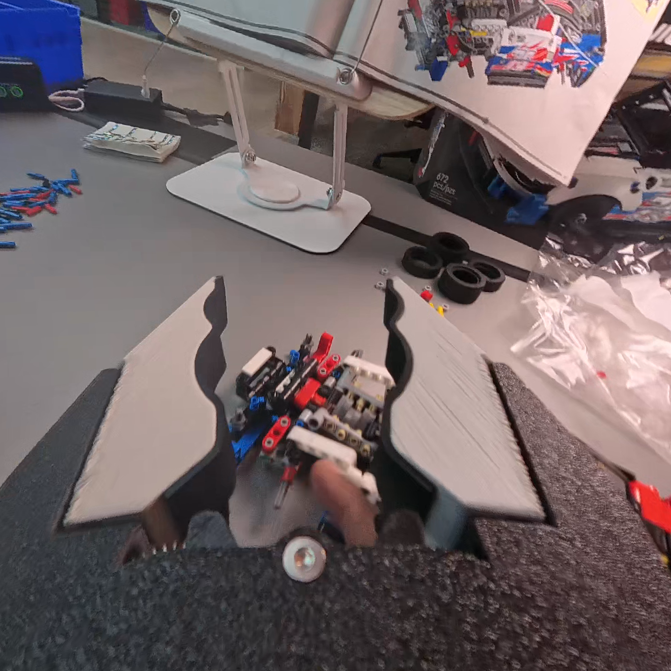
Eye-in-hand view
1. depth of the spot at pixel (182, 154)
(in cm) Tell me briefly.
50.1 centimetres or so.
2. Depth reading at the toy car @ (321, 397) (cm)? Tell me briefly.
Roughly 24.4 centimetres.
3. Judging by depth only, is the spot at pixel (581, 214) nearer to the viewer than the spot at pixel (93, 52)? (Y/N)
Y.
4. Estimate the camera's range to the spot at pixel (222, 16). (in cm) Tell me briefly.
Close to 31.4 centimetres.
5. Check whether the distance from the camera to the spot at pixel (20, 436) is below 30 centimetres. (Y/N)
Y.
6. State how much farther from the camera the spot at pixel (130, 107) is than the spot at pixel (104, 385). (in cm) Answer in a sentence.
My estimate is 46.1 centimetres.
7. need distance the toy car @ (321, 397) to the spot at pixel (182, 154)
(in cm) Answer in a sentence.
That's roughly 44.1 centimetres.
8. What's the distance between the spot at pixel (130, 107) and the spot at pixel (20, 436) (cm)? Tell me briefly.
Around 54.8 centimetres, point to point.
